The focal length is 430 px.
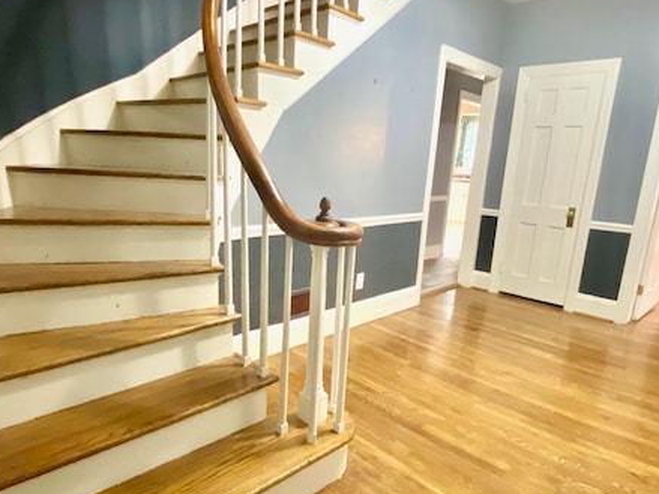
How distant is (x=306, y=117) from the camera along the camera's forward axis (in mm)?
2636

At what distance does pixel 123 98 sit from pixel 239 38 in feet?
2.88

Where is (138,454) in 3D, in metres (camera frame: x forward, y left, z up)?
(1.29, 0.59, -0.64)

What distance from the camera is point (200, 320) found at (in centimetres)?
160

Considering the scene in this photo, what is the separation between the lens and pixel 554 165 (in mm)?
3838

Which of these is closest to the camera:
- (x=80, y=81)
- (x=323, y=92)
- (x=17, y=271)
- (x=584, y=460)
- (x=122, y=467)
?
(x=122, y=467)

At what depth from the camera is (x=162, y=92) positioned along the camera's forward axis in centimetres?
258

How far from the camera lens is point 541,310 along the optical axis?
150 inches

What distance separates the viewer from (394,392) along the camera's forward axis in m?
2.32

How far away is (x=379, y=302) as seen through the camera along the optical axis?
133 inches

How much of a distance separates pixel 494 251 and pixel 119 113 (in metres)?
3.40

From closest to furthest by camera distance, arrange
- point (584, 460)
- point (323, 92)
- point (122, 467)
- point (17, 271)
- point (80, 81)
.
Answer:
1. point (122, 467)
2. point (17, 271)
3. point (584, 460)
4. point (80, 81)
5. point (323, 92)

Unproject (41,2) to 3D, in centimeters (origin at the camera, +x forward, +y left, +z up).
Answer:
(199, 130, 109)

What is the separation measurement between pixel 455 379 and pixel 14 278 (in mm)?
2206

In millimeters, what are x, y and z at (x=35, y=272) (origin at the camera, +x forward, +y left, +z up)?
(1504, 1040, -94)

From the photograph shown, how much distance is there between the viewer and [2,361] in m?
1.22

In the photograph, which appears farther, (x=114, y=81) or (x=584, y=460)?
(x=114, y=81)

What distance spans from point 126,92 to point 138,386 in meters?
1.68

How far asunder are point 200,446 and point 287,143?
68.0 inches

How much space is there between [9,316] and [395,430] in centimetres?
162

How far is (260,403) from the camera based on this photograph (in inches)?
62.8

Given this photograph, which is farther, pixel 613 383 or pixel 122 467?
pixel 613 383
